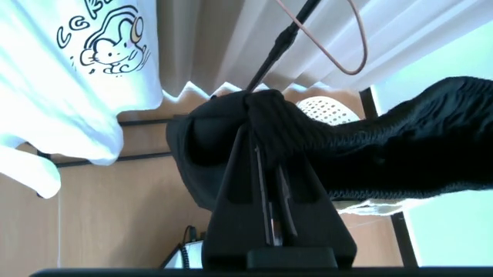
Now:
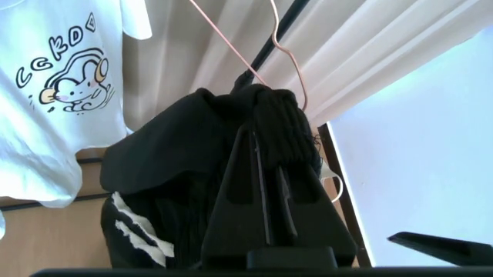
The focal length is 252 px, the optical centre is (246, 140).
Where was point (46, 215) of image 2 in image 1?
[96, 172]
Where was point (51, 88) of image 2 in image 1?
[90, 49]
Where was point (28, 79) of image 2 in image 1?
[68, 39]
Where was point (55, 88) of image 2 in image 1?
[93, 49]
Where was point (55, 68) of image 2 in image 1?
[93, 28]
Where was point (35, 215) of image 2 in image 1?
[87, 171]
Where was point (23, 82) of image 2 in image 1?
[64, 43]
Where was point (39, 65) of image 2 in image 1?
[77, 24]
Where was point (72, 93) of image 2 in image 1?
[110, 54]
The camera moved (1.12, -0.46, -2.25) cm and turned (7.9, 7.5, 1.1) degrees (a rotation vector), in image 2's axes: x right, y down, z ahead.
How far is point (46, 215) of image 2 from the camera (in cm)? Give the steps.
In image 1: (96, 172)
Lens distortion: small
Without the rotation = (96, 172) rotated by (-7.9, -7.5, -1.1) degrees = (43, 217)
Shift in x = 43 - 46 = -3 px, too small to triangulate
Estimated depth ≈ 99.6 cm
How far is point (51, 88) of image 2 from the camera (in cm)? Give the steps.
In image 1: (90, 49)
Lens distortion: small
Without the rotation = (90, 49) rotated by (-7.9, -7.5, -1.1) degrees = (46, 83)
Shift in x = 46 - 51 = -5 px, too small to triangulate
Estimated depth ≈ 45.6 cm
